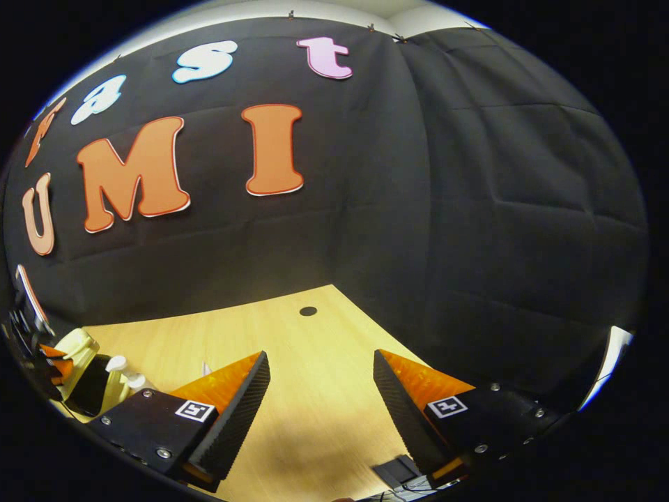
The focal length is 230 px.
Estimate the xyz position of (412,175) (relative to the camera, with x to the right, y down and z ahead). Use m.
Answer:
(0.257, -0.278, 0.658)

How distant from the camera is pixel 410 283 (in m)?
0.754

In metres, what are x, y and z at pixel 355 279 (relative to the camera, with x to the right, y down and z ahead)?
(0.078, 0.116, 0.802)

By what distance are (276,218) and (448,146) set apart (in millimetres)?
594

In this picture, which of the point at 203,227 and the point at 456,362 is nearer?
the point at 203,227

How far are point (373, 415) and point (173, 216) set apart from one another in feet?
2.227

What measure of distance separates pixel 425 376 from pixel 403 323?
77.4 centimetres

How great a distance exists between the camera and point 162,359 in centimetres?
37.1

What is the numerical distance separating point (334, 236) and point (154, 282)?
23.74 inches

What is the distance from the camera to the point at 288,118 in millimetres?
537

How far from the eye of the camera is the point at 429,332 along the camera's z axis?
29.39 inches

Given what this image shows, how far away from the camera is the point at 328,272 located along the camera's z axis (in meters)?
0.768

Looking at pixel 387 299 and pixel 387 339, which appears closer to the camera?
pixel 387 339

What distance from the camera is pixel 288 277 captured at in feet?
2.297

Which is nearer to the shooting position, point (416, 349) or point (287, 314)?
point (287, 314)

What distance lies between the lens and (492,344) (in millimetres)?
535

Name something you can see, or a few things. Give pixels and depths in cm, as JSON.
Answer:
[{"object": "bench", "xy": [314, 418], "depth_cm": 27.0}]

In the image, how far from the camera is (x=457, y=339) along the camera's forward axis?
648 mm
